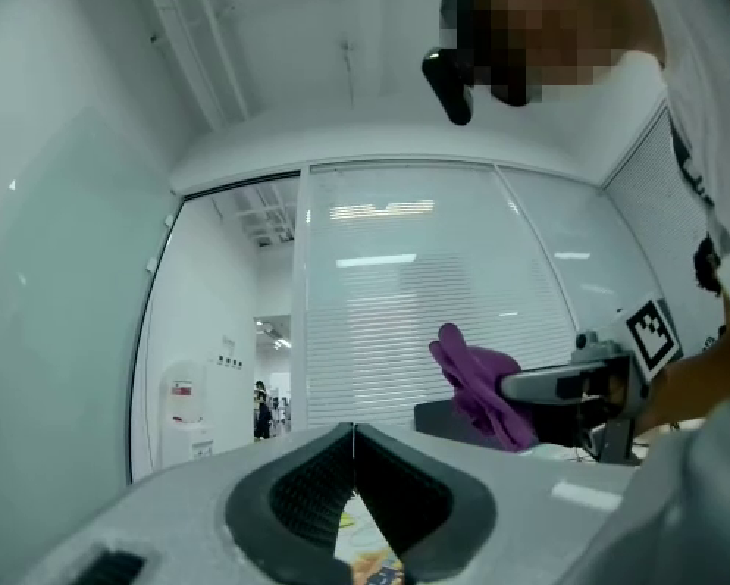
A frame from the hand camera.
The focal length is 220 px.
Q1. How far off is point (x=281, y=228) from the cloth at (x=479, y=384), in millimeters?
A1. Around 3269 mm.

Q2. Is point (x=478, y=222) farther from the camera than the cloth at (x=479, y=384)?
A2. Yep.

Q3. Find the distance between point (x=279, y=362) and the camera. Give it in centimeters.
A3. Somewhere near 314.8 cm.

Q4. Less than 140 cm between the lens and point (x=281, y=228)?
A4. Nope.

